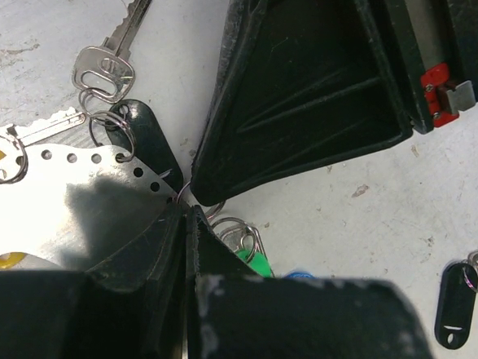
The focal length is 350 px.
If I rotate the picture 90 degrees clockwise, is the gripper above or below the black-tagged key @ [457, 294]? Above.
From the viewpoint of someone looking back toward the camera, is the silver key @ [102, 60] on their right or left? Right.
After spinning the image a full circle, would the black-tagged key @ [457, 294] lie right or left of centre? Right.
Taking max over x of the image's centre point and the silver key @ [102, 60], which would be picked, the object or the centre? The centre.
